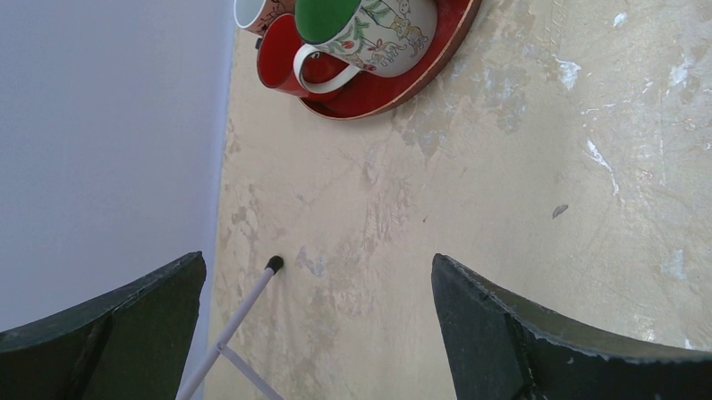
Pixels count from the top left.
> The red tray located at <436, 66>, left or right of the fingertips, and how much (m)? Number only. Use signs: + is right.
+0.105
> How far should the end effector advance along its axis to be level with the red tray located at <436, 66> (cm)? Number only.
26.4
